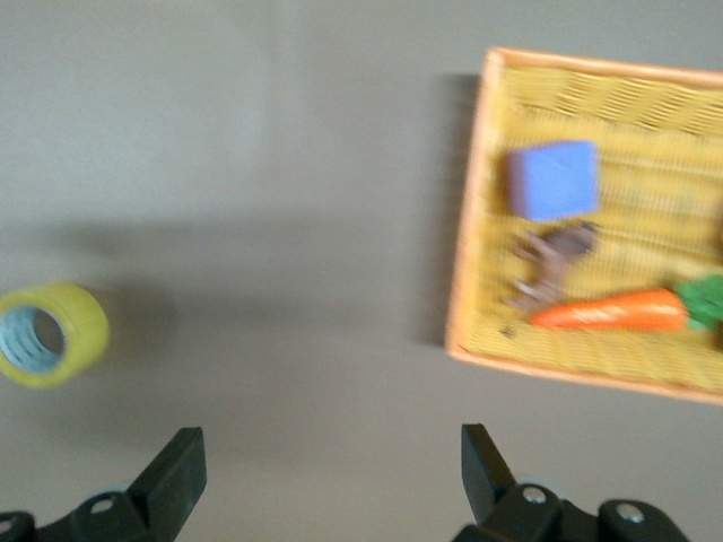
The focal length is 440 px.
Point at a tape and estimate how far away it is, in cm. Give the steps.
Pixel: (36, 364)
Edge pixels: (54, 283), (54, 385)
Apparent size = 385 - 283 = 102 px
Actual size ≈ 10.8 cm
Distance from the camera = focal length · actual size / apparent size = 440 · 10.8 / 102 = 46.6 cm
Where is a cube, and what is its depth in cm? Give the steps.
Pixel: (554, 177)
Edge pixels: (551, 143), (555, 218)
Apparent size = √((555 - 551)² + (218 - 143)²) = 75 px
Actual size ≈ 6.7 cm
Distance from the camera = focal length · actual size / apparent size = 440 · 6.7 / 75 = 39.3 cm
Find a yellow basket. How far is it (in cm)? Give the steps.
Pixel: (651, 119)
Edge pixels: (583, 382), (619, 62)
Apparent size = √((619 - 583)² + (382 - 62)²) = 322 px
Actual size ≈ 29.1 cm
Distance from the camera = focal length · actual size / apparent size = 440 · 29.1 / 322 = 39.8 cm
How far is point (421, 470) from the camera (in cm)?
51.5
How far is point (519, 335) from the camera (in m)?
0.453
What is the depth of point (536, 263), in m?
0.453
